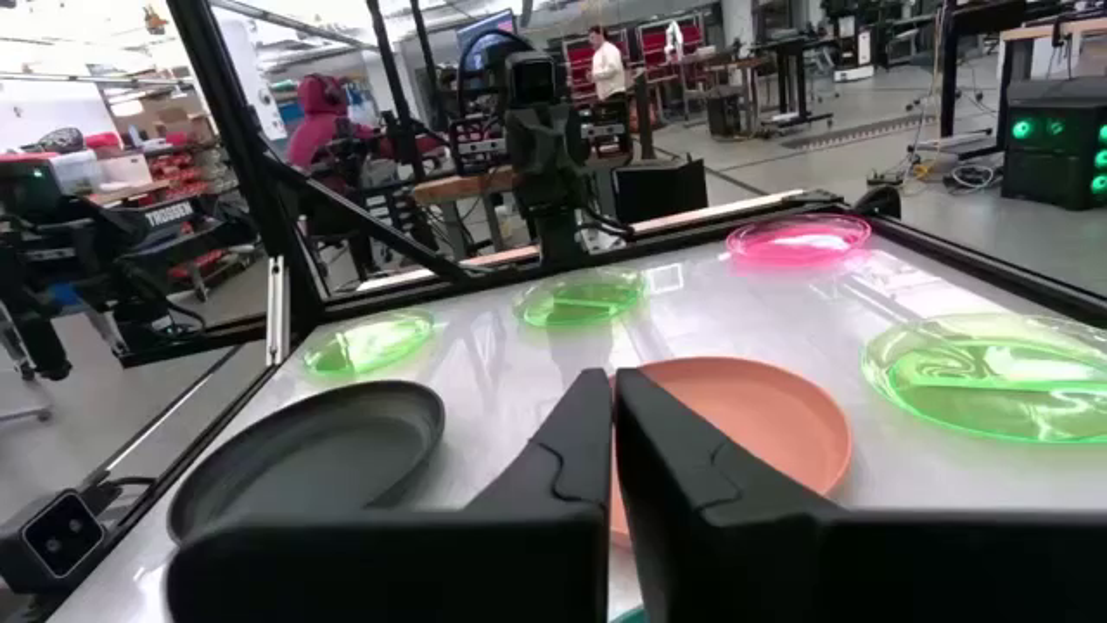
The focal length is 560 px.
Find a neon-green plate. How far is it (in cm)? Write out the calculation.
Location: (383, 338)
Edges: (304, 362), (432, 326)
Span in the image = √((432 − 304)² + (362 − 326)²) = 133 px
Physical span ≈ 15.9 cm
Distance = focal length × physical span / span in the image = 560 × 15.9 / 133 = 66.9 cm
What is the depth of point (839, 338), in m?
0.454
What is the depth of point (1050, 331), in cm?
40.0
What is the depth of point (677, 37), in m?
4.483
